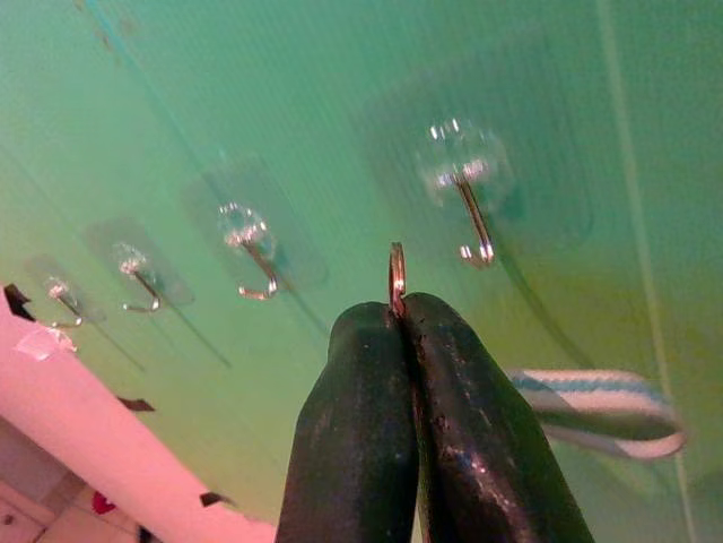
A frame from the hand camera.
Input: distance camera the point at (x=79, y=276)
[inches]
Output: 10.8 inches
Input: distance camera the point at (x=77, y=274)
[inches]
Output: 10.7 inches
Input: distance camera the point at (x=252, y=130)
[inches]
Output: 5.7 inches
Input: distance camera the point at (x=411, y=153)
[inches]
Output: 5.0 inches
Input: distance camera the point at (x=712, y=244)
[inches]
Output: 4.3 inches
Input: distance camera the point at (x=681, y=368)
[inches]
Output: 5.3 inches
